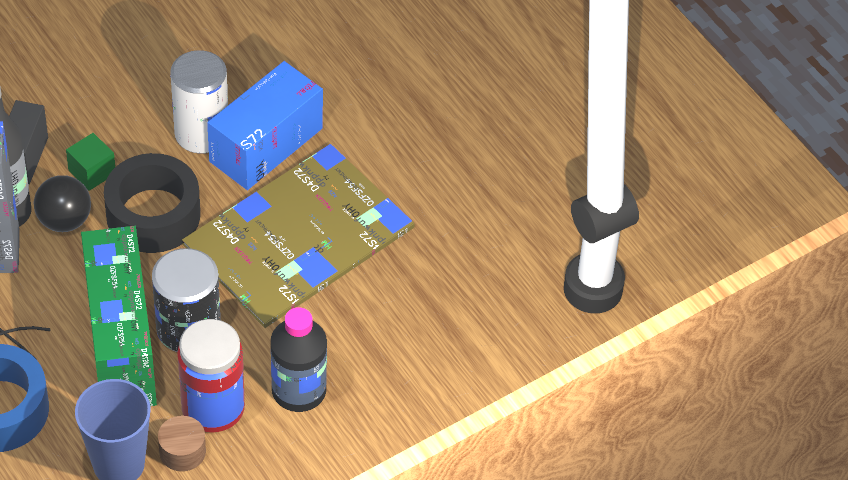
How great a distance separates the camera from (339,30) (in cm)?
324.0

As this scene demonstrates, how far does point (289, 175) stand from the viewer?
308.9cm

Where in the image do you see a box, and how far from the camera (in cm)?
[265,125], 304.6 cm

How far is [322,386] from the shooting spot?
113.67 inches

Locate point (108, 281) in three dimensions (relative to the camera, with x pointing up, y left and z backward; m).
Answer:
(-0.046, 0.352, -2.872)

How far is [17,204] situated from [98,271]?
0.186 metres

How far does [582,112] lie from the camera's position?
3.175m

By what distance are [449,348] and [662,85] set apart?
0.482 m

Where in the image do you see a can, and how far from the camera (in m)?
(197, 97), 3.026 m

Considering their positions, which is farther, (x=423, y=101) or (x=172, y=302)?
(x=423, y=101)

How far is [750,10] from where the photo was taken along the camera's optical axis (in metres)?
4.189

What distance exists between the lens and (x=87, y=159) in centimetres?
305.3

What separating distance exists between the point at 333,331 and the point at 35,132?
0.435 metres

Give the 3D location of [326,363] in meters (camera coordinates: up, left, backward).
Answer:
(-0.138, 0.109, -2.871)

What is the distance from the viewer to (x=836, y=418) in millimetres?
3089

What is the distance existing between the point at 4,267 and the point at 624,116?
0.754 metres

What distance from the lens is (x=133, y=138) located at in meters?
3.126

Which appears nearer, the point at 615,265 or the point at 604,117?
the point at 604,117

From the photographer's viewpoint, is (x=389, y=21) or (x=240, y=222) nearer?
(x=240, y=222)
